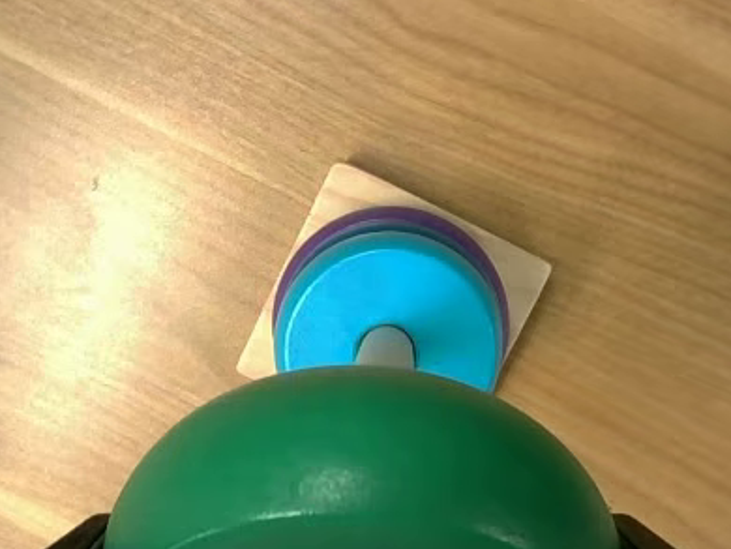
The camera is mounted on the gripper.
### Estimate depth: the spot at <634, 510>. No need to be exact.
28 centimetres

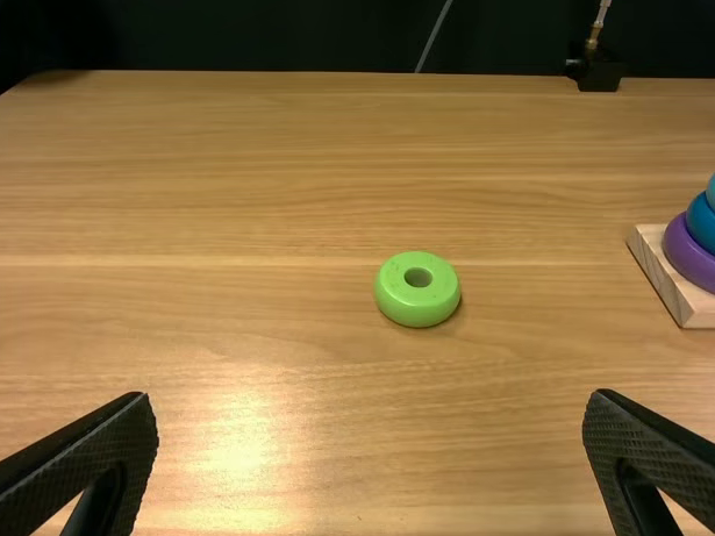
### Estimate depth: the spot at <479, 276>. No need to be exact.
30 centimetres

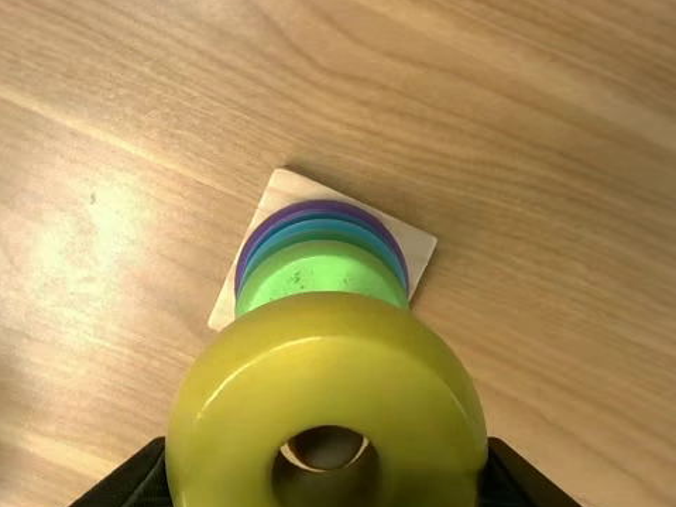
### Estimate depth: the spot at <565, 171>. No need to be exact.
28 centimetres

